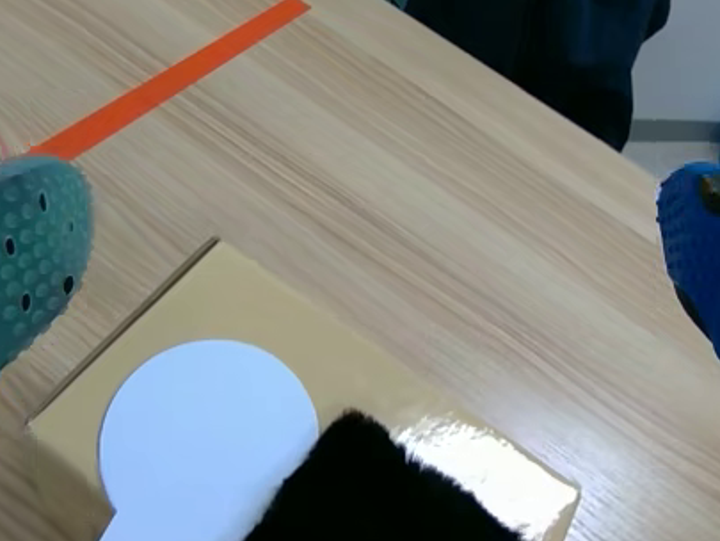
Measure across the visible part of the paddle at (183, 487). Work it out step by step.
Actual size ≈ 5.9 cm
Edge pixels: (102, 426), (245, 534)
Size in the image = √((245 - 102)² + (534 - 426)²) = 179 px
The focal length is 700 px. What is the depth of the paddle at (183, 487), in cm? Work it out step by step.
Distance = focal length · actual size / size in the image = 700 · 5.9 / 179 = 23.1 cm
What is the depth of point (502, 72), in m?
0.650
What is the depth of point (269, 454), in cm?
23.8
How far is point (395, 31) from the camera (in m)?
0.580
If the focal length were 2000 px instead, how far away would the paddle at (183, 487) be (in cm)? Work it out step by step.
Distance = focal length · actual size / size in the image = 2000 · 5.9 / 179 = 65.9 cm
